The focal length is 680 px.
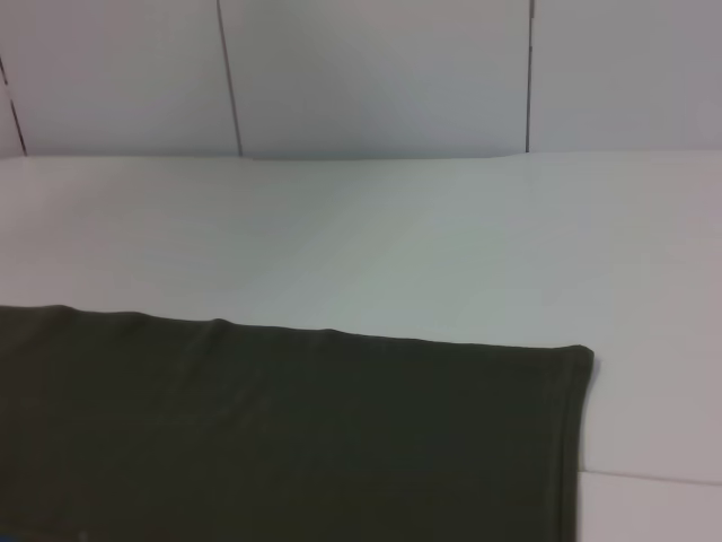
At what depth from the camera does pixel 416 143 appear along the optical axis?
0.882m

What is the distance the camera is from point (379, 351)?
44.7 centimetres

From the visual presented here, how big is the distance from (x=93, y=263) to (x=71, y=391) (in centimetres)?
23.0

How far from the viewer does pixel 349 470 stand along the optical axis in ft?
1.116

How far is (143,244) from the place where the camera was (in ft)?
2.212

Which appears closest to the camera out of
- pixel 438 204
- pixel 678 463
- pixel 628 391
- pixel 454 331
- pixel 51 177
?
pixel 678 463

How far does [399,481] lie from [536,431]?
0.261 feet

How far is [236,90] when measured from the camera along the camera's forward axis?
3.040 ft

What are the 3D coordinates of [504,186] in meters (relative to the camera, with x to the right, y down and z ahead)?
(0.153, -0.096, 0.760)

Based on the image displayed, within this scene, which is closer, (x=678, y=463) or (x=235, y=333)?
(x=678, y=463)

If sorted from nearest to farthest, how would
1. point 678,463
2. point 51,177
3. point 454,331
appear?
point 678,463 → point 454,331 → point 51,177

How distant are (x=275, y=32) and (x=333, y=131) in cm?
14.2

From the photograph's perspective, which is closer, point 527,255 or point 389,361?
point 389,361

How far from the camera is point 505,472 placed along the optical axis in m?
0.331

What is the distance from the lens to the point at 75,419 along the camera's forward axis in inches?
15.81

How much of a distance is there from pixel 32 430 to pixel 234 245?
291 mm

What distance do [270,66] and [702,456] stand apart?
728mm

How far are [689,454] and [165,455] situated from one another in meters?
0.264

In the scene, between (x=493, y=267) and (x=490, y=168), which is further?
(x=490, y=168)

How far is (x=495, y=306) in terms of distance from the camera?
495 millimetres

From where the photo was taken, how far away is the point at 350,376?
1.379 feet

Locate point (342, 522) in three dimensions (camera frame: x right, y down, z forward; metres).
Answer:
(-0.011, 0.111, 0.308)

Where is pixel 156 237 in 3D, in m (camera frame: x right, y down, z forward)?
(-0.212, -0.036, 0.690)
